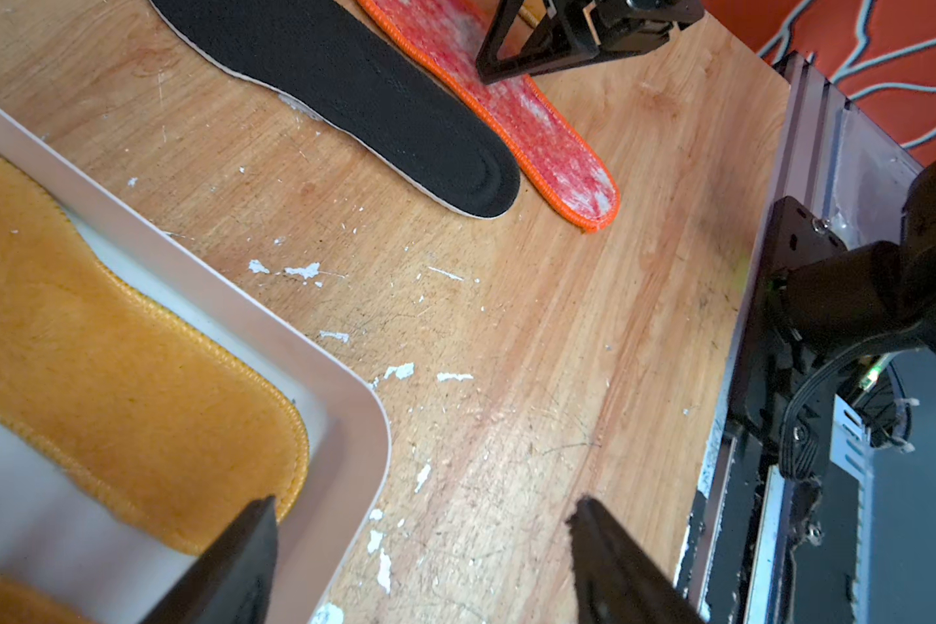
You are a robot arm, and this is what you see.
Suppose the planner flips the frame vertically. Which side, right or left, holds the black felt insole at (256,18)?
Left

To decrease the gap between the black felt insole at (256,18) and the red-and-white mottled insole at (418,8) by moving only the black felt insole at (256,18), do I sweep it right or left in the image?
Right

